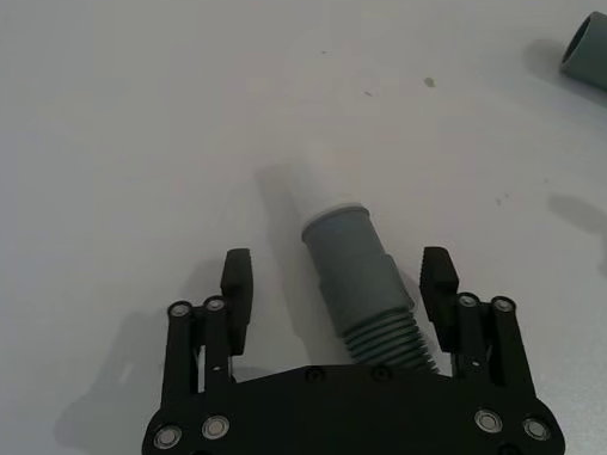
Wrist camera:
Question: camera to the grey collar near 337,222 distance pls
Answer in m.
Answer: Its depth is about 0.159 m.

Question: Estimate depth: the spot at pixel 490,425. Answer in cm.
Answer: 9.6 cm, roughly.

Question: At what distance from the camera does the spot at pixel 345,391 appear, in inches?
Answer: About 4.0 in.

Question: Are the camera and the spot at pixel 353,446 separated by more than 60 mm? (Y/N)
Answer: Y.

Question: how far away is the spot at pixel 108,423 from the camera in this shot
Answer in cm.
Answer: Approximately 16.4 cm.

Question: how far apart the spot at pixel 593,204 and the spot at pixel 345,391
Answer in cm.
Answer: Around 15.5 cm, point to point.

